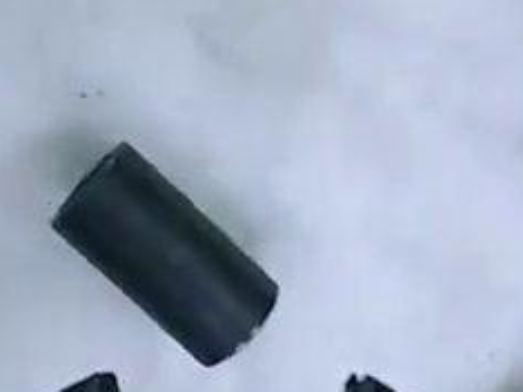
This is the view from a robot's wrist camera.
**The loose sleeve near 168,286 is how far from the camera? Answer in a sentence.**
In camera coordinates, the loose sleeve near 168,286 has a depth of 16 centimeters.

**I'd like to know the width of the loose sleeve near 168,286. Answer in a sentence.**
From the image, the width of the loose sleeve near 168,286 is estimated at 2 centimeters.

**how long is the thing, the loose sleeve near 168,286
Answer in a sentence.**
In real life, the loose sleeve near 168,286 is about 4 centimeters long.

